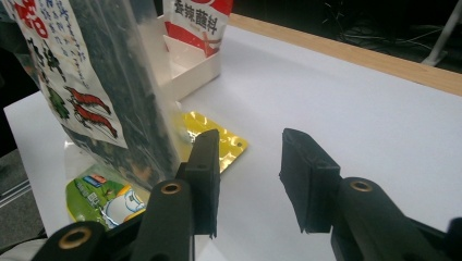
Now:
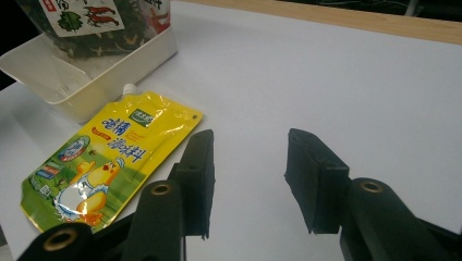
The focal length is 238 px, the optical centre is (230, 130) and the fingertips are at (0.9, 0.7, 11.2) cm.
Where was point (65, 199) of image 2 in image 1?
[113, 210]
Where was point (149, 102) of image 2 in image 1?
[194, 122]
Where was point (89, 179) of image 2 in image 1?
[137, 194]
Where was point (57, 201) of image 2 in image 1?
[104, 211]
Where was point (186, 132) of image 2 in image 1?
[231, 159]
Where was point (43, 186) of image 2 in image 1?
[90, 193]
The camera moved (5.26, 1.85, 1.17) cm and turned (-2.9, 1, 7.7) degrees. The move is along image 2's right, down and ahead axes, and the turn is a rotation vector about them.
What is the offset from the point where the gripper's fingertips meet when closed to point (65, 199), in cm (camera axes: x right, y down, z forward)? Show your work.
Match in image 1: (113, 210)
Lens distortion: small
With the camera's turn undone = (113, 210) rotated by (2.9, -1, -7.7) degrees = (121, 212)
Disparity in x = 121 - 65 = 56 px
Pixels from centre = 121 - 230 = -109 px
Depth = (focal length × move right - pixels from centre × move ahead) / disparity = (238 × 5.26 - (-109) × 1.17) / 56 = (1251.88 - (-127.53)) / 56 = 1379.41 / 56 = 24.6 cm
Right of the camera ≈ -17.2 cm
Down from the camera ≈ 7.3 cm
From the fingertips = (right, down, depth) - fingertips = (-17.2, 7.3, 24.6) - (0.9, 0.7, 11.2) = (-18.1, 6.6, 13.4) cm
Between the fingers? no
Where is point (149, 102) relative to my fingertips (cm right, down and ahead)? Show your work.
Match in image 1: (194, 122)
Lens distortion: small
With the camera's turn undone = (194, 122) rotated by (2.9, -1, -7.7) degrees = (188, 115)
Disparity in x = 188 - 149 = 39 px
Pixels from centre = 188 - 230 = -42 px
Depth = (focal length × move right - pixels from centre × move ahead) / disparity = (238 × 5.26 - (-42) × 1.17) / 39 = (1251.88 - (-49.14)) / 39 = 1301.02 / 39 = 33.4 cm
Right of the camera = (x - centre x) × depth / focal length = (149 - 230) × 33.4 / 238 = -11.4 cm
Down from the camera = (y - centre y) × depth / focal length = (102 - 130) × 33.4 / 238 = -3.9 cm
From the fingertips = (right, down, depth) - fingertips = (-11.4, -3.9, 33.4) - (0.9, 0.7, 11.2) = (-12.3, -4.6, 22.2) cm
Between the fingers? no
